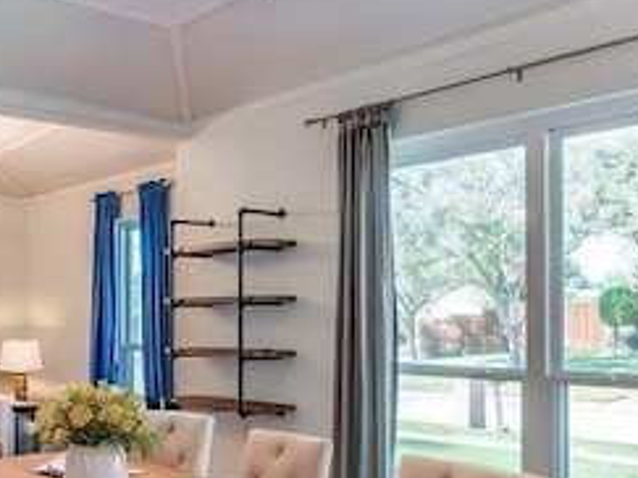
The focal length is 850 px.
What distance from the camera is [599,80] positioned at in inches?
149

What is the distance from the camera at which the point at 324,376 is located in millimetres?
4751

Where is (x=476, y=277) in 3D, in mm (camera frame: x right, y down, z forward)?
(746, 200, 4333)

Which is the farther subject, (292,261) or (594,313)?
(292,261)

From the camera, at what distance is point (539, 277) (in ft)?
13.2

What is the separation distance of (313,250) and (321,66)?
3.23 feet

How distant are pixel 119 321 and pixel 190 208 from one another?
1.78 m

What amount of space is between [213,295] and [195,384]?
62cm

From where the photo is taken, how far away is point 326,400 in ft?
15.5

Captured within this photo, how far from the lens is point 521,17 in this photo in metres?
4.01

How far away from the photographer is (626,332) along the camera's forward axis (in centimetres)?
379

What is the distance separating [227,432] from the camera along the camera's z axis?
5.28m

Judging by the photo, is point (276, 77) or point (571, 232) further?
point (276, 77)

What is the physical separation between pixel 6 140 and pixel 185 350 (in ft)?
8.39

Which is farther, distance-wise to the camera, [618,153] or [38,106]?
[38,106]

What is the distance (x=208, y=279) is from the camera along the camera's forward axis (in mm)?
5539

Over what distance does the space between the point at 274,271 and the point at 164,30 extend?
58.8 inches

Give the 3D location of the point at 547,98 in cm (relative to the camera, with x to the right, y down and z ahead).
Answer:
(95, -58, 393)

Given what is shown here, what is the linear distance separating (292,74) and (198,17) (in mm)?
623

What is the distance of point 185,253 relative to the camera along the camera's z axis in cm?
543

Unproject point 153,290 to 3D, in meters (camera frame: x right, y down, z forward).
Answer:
(-1.27, 0.39, 6.38)
